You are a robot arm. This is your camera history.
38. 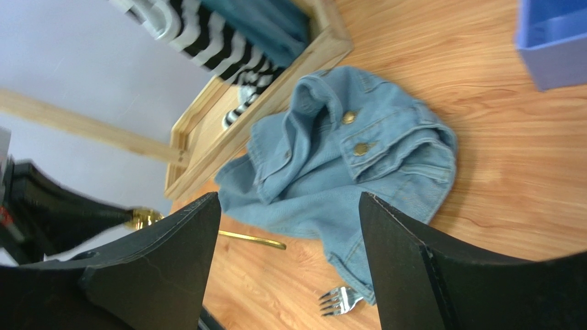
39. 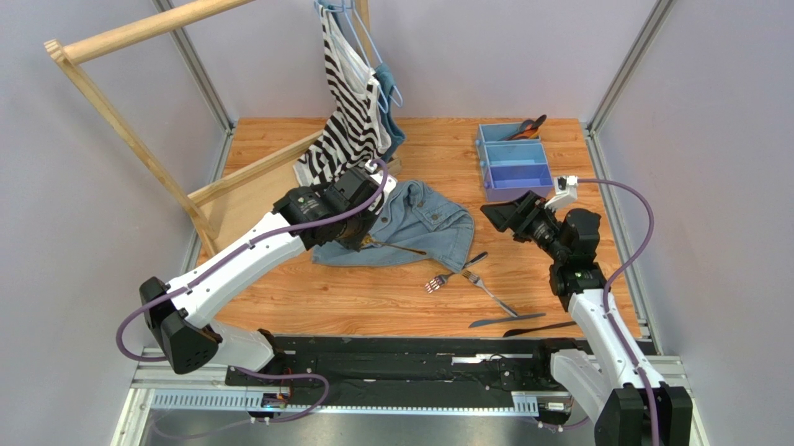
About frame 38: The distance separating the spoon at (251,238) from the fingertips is 37 cm.
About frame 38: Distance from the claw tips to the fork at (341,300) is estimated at 24 cm.
